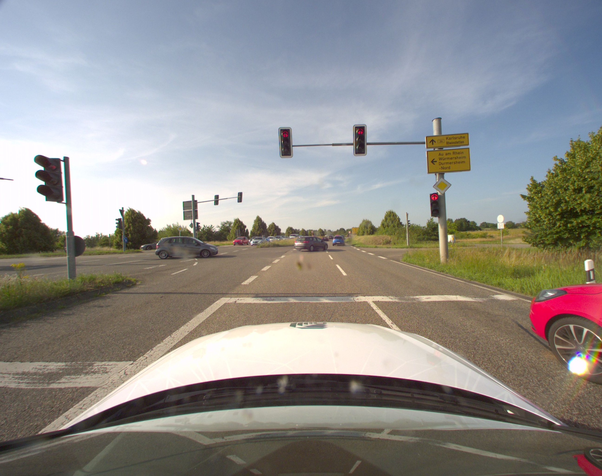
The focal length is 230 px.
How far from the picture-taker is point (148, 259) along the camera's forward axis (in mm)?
15901

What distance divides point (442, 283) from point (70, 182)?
11391 millimetres

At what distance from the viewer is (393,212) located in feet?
155

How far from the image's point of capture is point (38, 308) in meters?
4.73

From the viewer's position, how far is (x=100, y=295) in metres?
5.98

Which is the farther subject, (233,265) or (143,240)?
(143,240)

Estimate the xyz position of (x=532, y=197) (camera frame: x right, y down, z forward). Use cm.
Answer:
(1424, -239, 1412)

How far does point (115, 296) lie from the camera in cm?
594

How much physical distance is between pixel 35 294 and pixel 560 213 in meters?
22.0

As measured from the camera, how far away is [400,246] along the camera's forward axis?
2749 centimetres

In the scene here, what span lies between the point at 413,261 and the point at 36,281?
14249mm

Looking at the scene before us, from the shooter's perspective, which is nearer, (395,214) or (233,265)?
(233,265)

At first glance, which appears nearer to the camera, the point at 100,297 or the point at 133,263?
the point at 100,297

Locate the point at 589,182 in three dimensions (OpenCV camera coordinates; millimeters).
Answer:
(14383, -2690, 11399)

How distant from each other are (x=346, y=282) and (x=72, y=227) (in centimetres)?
817

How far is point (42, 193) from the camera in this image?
5796 millimetres

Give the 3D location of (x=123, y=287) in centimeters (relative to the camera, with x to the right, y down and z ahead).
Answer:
(-552, 153, 683)

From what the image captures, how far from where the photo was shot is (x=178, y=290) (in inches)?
256

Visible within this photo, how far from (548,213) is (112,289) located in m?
21.0

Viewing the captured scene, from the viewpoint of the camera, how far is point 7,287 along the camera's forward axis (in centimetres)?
466

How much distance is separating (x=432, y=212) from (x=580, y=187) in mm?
8666

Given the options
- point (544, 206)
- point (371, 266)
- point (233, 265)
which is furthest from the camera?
point (544, 206)

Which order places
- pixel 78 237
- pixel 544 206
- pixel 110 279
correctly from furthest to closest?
pixel 544 206, pixel 110 279, pixel 78 237
